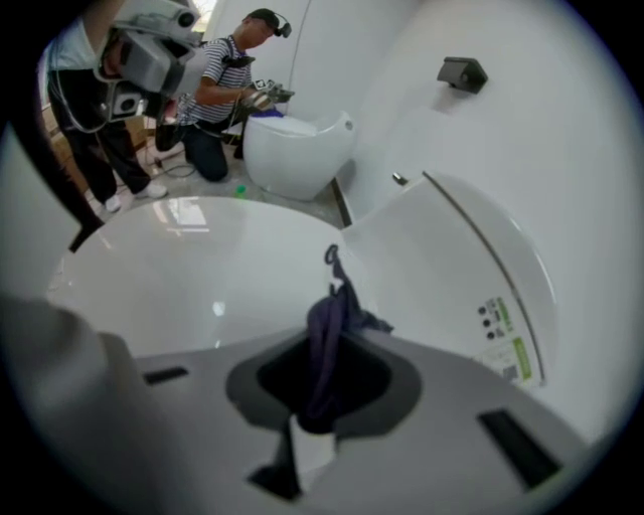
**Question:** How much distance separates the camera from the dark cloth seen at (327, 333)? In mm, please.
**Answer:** about 95 millimeters

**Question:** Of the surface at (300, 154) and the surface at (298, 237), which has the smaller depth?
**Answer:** the surface at (298, 237)

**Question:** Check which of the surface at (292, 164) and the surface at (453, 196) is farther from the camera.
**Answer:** the surface at (292, 164)

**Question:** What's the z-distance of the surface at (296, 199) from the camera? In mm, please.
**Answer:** about 1026 millimeters

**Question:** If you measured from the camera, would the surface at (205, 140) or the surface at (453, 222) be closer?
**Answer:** the surface at (453, 222)

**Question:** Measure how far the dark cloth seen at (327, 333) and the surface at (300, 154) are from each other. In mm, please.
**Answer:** about 886 millimeters

